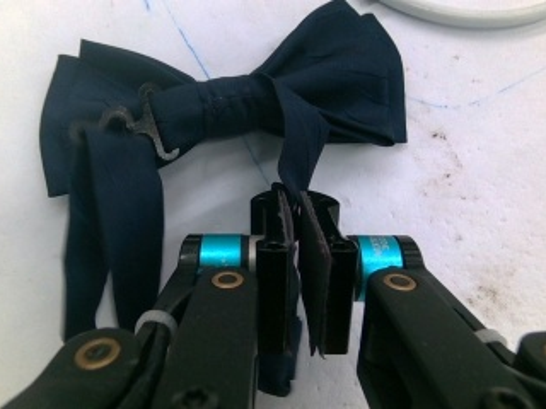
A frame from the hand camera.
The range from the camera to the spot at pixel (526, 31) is 14.6 cm.
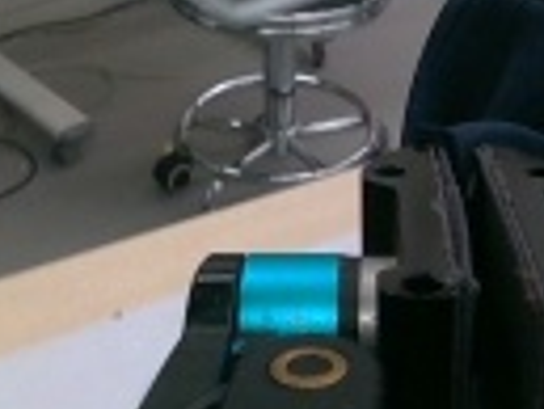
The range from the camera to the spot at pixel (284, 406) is 6.6 cm.
